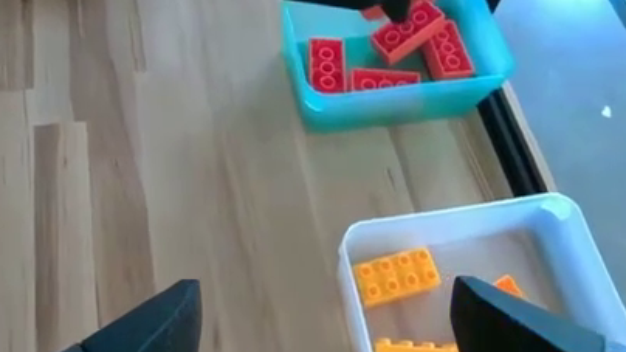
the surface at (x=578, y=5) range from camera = 188.5 cm
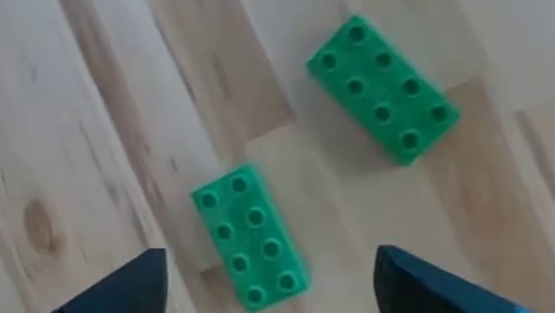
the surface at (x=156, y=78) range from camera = 24.5 cm
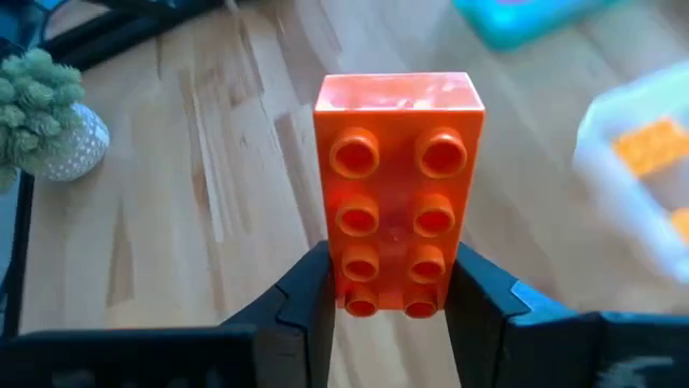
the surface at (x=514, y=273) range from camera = 26.8 cm
